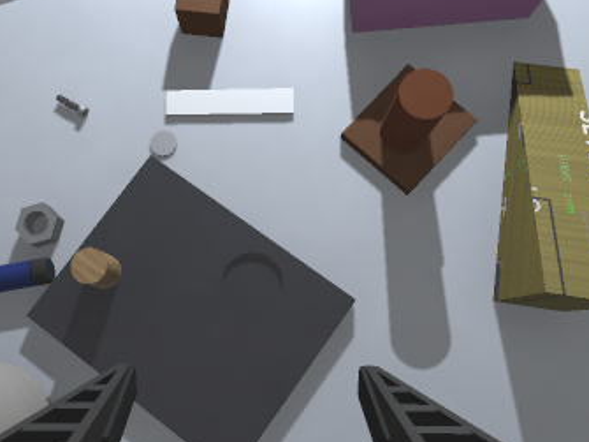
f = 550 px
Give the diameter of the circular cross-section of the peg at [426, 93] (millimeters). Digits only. 30
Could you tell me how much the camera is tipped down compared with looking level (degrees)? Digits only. 78
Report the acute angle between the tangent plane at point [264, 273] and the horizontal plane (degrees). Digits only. 0
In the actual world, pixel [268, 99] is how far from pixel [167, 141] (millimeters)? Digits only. 76
